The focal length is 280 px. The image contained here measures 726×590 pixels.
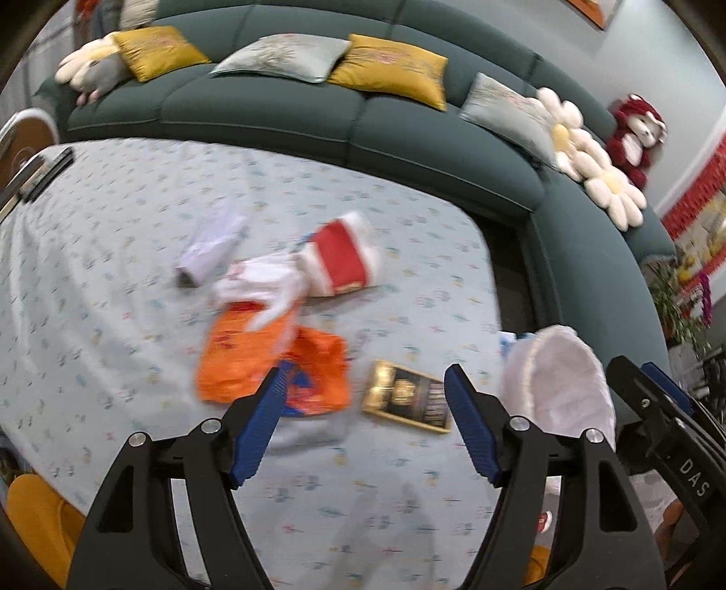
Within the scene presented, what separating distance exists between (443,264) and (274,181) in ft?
0.914

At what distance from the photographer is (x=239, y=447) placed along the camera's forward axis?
67mm

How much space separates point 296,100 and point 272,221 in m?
0.606

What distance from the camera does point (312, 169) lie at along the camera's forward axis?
16.56 inches

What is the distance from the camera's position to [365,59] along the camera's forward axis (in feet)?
2.508

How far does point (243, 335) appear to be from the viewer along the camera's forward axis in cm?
21.7

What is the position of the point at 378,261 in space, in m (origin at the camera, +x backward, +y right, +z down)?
(-0.307, 0.016, -0.036)

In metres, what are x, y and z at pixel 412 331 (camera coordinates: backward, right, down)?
(-0.313, 0.055, 0.041)

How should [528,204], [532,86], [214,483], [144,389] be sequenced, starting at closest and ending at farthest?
[214,483], [144,389], [528,204], [532,86]

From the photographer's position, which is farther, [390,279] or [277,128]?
[277,128]

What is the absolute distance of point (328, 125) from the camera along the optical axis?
0.716 m

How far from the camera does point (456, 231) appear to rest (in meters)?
0.431

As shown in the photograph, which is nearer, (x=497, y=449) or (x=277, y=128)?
(x=497, y=449)

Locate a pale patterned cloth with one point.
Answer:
[113,254]

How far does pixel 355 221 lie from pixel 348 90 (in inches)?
30.76

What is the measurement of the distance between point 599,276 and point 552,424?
1.651 feet

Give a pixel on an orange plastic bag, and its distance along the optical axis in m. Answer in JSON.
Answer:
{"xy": [243, 359], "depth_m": 0.201}

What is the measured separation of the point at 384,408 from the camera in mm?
247

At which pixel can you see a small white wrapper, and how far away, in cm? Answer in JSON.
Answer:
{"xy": [210, 245], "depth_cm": 27.5}

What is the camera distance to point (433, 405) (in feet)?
0.851
